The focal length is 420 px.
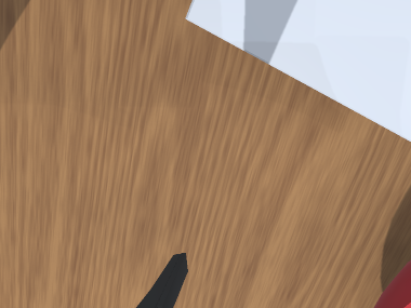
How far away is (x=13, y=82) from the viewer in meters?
0.223

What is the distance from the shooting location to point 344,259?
22.3 cm

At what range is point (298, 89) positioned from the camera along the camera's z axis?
0.192 meters

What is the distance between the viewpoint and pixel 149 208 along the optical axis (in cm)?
23.6

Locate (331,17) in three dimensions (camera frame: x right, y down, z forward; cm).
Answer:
(4.4, -4.7, 14.5)

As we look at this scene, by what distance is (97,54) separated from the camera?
0.208 meters

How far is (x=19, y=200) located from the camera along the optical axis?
25.1cm

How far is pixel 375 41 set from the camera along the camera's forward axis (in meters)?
0.144

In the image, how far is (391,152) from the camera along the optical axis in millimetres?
193

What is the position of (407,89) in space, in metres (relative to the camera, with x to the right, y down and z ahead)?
(0.075, -0.025, 0.148)

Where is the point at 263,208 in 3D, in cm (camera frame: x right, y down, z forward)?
(3.1, 2.8, 22.1)

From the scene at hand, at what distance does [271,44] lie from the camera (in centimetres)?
15.3
